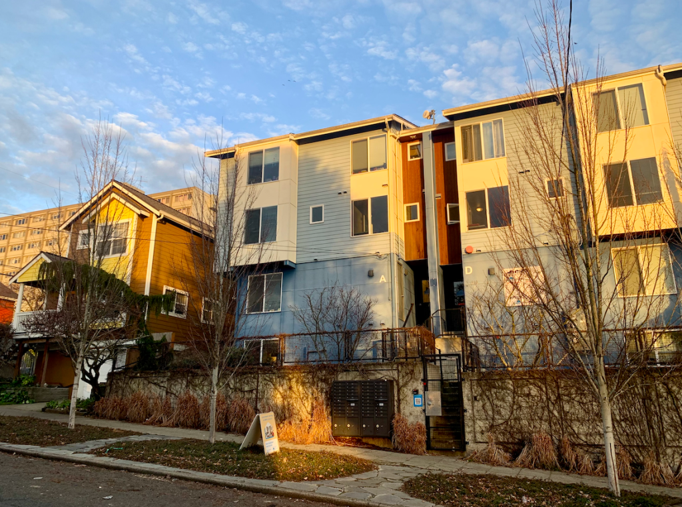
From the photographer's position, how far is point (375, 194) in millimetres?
20016

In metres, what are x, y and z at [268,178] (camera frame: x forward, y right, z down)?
(21.50, -3.11, -3.24)

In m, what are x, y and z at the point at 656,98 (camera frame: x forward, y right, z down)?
(16.83, 10.62, -5.20)

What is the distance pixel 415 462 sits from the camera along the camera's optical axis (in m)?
10.8

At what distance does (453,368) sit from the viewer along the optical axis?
47.1 ft

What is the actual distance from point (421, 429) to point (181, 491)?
622 centimetres

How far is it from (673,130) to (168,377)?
18.4 m

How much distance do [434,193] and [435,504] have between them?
14.1 metres

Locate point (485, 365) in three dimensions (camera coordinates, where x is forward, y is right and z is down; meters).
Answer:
(12.58, 3.64, 2.82)

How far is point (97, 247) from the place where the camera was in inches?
576

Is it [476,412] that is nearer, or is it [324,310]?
[476,412]

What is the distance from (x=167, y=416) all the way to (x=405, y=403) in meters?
7.29

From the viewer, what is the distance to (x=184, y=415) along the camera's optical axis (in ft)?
48.1

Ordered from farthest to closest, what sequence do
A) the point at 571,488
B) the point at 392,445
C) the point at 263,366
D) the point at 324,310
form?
1. the point at 324,310
2. the point at 263,366
3. the point at 392,445
4. the point at 571,488

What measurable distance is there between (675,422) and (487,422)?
3717 mm

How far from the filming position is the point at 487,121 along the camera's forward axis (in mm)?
19328

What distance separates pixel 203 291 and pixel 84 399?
1071cm

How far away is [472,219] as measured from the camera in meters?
18.5

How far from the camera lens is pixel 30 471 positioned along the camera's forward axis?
28.2ft

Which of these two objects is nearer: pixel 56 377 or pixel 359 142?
pixel 359 142

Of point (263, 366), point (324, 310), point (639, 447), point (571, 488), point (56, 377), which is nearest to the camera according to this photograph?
point (571, 488)

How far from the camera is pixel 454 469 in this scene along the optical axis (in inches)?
399

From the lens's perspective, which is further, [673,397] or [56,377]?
[56,377]
